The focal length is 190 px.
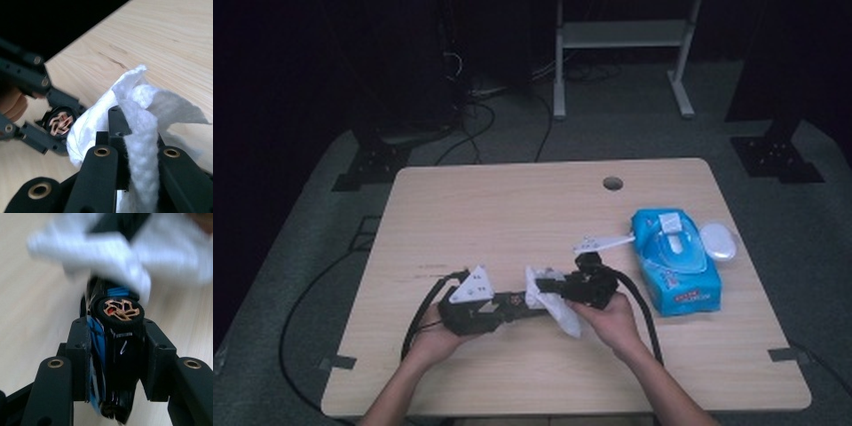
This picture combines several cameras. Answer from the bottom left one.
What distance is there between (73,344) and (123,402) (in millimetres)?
32

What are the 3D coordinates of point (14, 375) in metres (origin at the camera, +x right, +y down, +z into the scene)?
(-0.082, 0.050, 0.165)

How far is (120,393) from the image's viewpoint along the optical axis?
3.08 inches

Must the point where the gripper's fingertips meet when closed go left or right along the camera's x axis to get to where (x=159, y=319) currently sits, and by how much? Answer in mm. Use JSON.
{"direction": "right", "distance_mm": 50}

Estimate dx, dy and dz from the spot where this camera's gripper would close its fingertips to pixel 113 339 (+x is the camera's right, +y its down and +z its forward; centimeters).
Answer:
(-0.1, 0.1, -3.8)

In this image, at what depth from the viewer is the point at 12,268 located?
253 mm

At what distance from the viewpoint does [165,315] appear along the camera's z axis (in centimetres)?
20.2

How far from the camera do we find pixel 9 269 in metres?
0.251

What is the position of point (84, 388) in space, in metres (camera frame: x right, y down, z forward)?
(-0.009, 0.027, 0.075)

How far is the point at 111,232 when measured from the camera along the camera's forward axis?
0.110 m

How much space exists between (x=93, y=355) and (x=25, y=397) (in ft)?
0.100

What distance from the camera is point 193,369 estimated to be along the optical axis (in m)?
0.066

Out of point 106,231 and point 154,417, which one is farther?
point 154,417

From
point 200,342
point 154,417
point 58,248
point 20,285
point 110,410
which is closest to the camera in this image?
point 110,410

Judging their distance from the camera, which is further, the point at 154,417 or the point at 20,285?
the point at 20,285

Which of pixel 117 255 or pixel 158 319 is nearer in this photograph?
pixel 117 255

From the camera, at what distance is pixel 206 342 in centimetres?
18.2

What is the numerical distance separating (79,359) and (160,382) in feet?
0.104

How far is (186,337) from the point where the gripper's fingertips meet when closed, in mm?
103

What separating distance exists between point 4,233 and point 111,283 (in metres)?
0.297

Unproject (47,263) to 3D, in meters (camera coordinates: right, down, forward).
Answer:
(-0.080, -0.075, 0.256)

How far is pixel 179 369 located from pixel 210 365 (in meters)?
0.123

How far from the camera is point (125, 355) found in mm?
76

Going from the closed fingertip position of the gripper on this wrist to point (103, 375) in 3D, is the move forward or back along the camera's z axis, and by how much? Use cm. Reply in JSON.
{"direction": "back", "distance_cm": 3.6}

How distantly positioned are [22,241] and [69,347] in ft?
0.927

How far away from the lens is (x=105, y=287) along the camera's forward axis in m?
0.097

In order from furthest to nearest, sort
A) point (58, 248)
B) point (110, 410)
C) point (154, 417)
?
point (154, 417)
point (58, 248)
point (110, 410)
